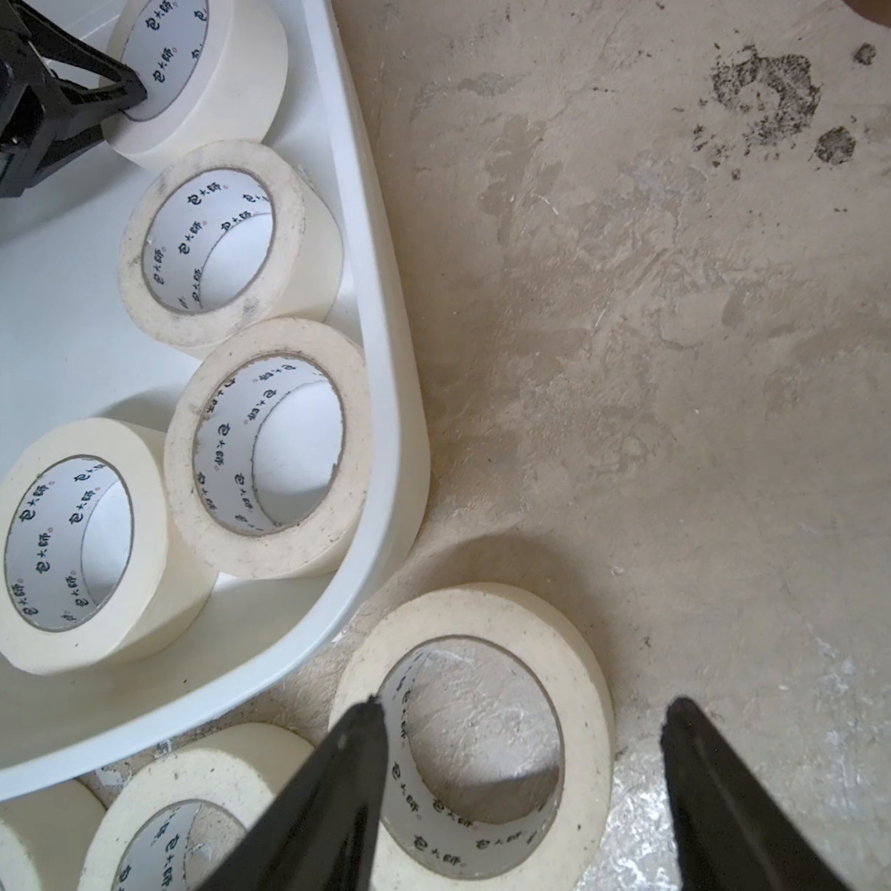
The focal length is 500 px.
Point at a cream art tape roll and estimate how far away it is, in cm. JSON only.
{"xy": [231, 209], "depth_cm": 29.7}
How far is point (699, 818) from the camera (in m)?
0.077
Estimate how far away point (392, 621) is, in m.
0.207
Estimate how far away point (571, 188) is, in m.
0.268
